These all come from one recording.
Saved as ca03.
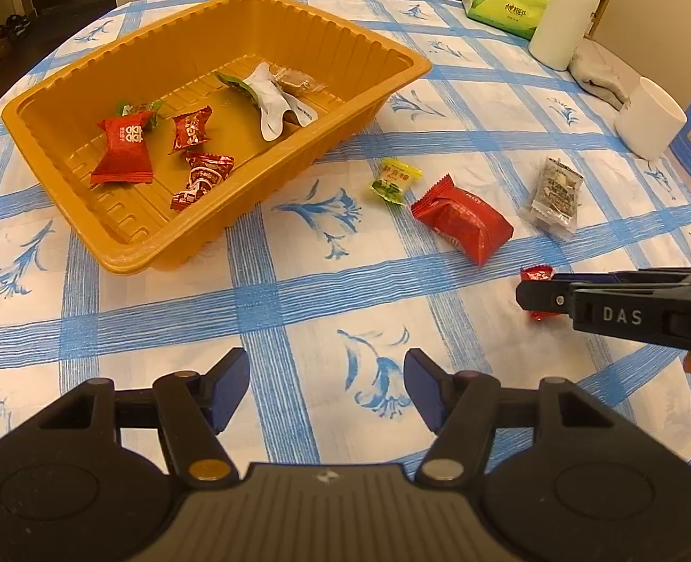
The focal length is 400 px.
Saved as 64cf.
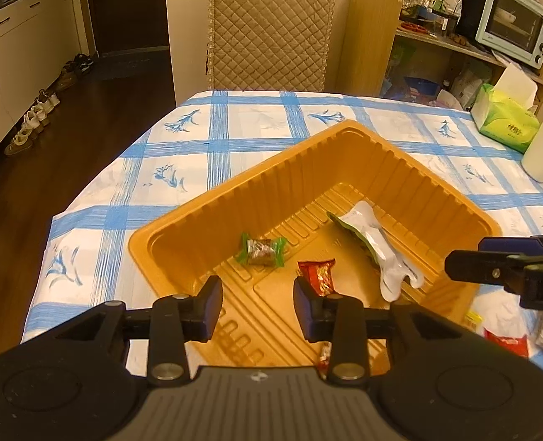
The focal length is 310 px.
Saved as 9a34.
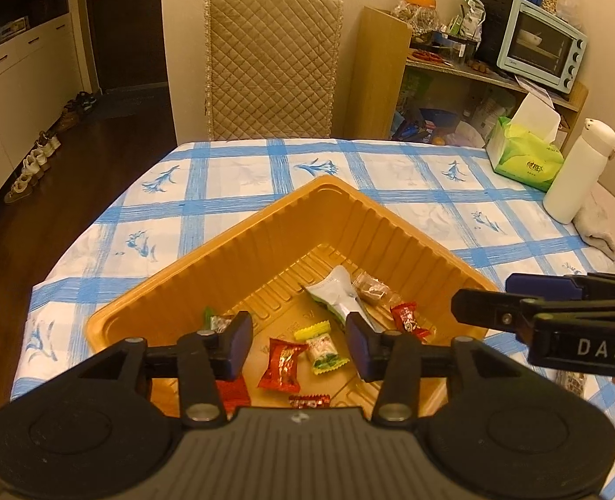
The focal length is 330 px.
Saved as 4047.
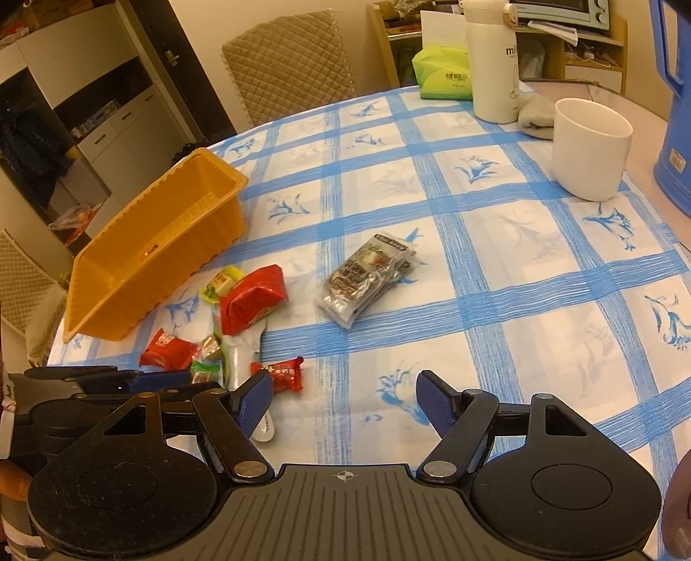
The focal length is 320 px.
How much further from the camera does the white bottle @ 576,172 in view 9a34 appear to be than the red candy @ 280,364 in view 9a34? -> ~5.3 in
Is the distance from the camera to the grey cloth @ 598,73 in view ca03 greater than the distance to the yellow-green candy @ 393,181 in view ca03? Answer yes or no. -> yes
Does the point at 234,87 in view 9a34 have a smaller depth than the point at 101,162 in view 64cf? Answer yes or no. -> yes
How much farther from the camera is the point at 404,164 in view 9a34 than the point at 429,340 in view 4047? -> 10.2 in
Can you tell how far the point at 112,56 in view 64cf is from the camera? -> ~91.9 in
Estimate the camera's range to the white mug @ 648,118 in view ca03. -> ~13.8 in
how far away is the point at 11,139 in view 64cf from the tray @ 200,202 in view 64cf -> ~83.5 in
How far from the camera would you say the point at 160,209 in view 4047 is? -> ~16.4 in
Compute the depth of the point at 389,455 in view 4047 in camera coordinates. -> ~7.2 in
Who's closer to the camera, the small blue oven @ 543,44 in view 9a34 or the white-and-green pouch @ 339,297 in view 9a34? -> the white-and-green pouch
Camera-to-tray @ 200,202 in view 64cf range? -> ~9.4 in
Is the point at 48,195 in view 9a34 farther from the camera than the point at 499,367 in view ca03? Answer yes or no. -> yes
